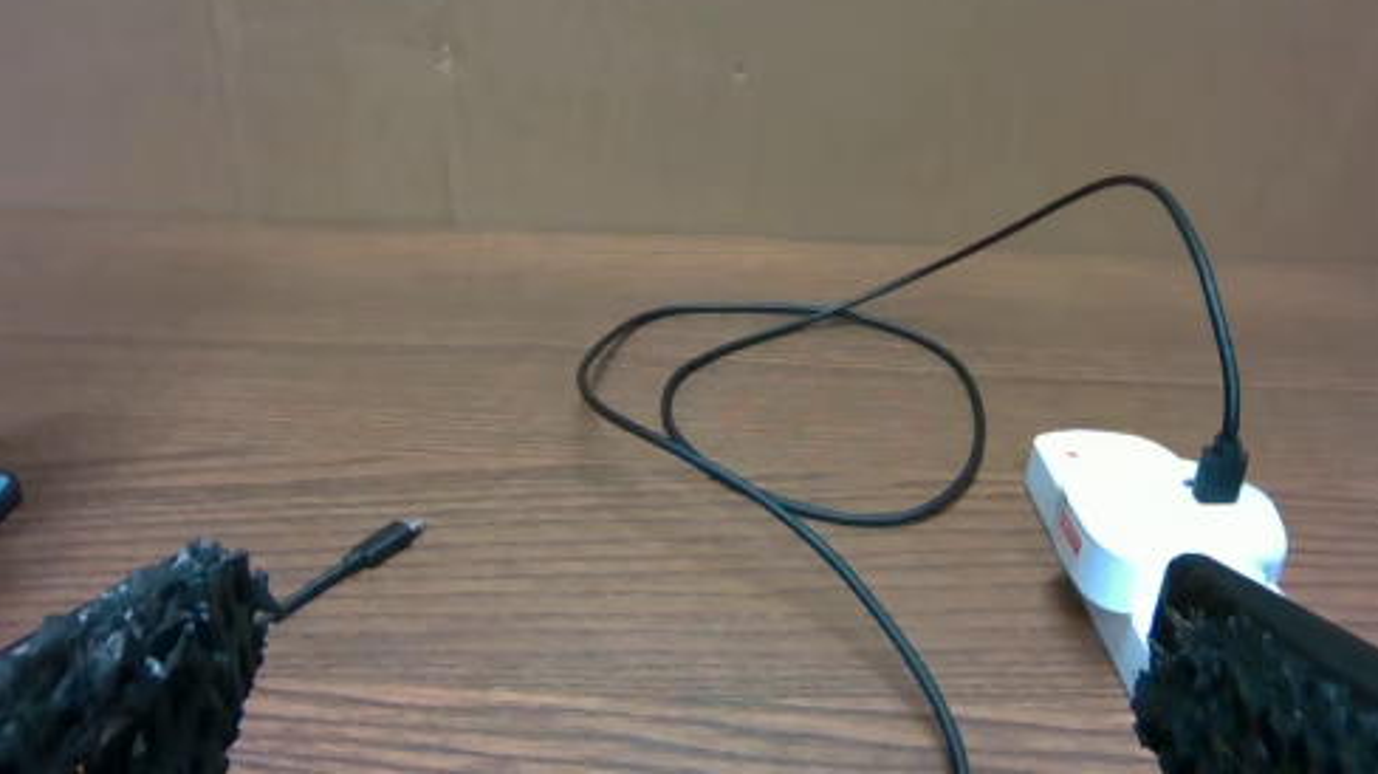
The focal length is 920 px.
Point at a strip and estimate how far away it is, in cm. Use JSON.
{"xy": [1122, 526], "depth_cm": 30.3}
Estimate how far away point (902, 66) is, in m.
0.584
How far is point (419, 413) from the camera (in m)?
0.438
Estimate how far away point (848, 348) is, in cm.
50.3
